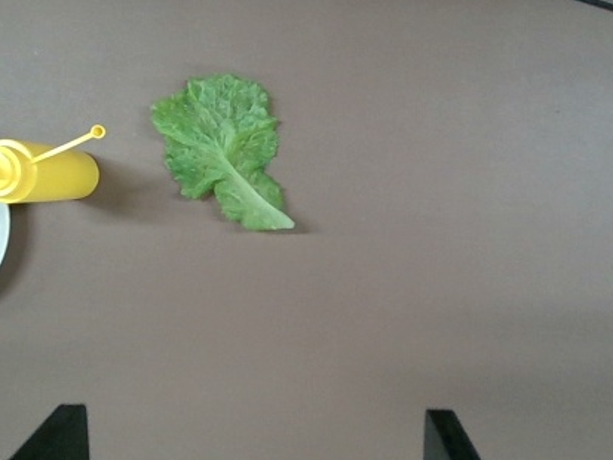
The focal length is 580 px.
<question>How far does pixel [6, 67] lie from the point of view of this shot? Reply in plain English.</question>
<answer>It's 54.8 cm away.</answer>
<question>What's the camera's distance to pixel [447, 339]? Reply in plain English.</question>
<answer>Its depth is about 57.4 cm.</answer>
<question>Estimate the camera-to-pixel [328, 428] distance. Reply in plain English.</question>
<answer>It's about 58.0 cm away.</answer>
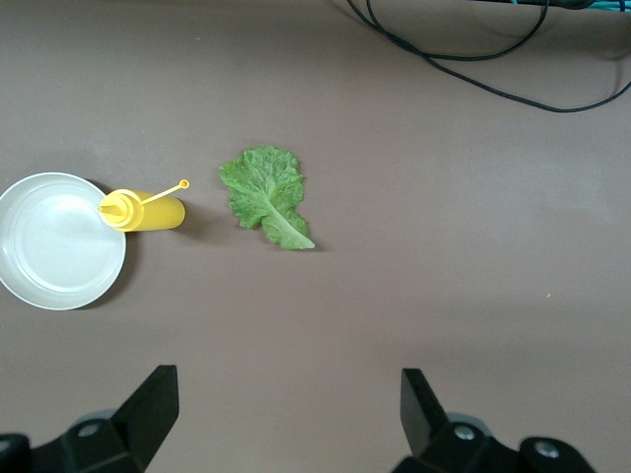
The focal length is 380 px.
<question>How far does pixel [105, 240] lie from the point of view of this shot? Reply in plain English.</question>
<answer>It's 55.8 cm away.</answer>
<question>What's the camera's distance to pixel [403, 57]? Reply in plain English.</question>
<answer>Its depth is about 54.9 cm.</answer>
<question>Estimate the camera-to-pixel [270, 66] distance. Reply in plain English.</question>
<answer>It's about 55.1 cm away.</answer>
